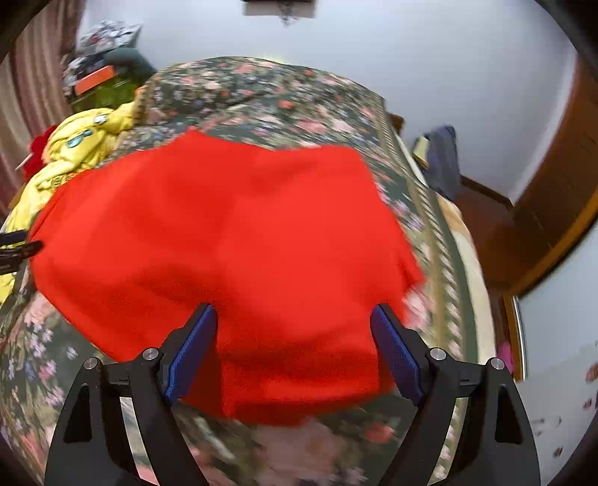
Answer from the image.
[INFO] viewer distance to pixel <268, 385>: 4 inches.
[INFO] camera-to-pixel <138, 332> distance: 4 inches.
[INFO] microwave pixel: Microwave not found.
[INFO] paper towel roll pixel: Not found.
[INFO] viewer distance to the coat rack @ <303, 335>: Not visible.
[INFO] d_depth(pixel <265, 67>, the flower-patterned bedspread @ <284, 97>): 3 inches.
